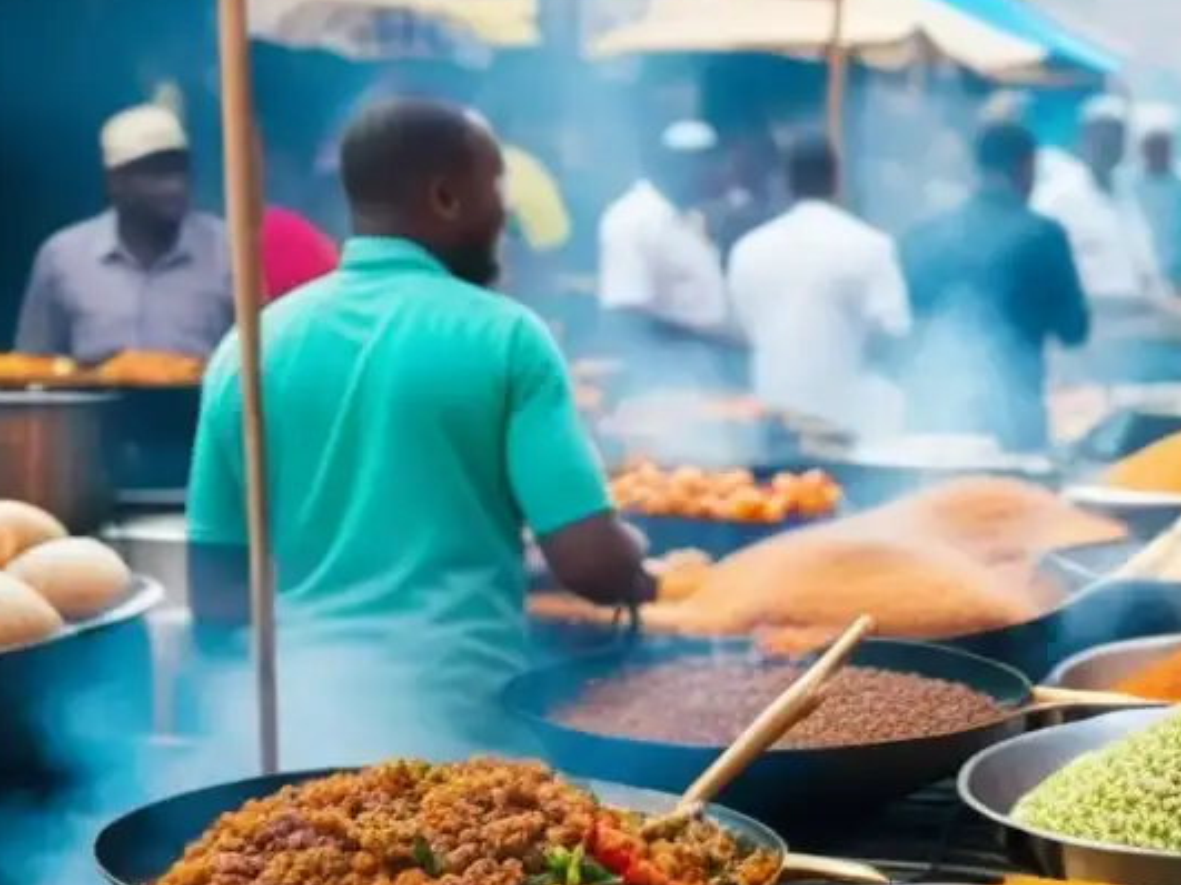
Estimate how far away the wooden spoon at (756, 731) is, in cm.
221.9
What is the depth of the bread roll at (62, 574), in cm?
280.5
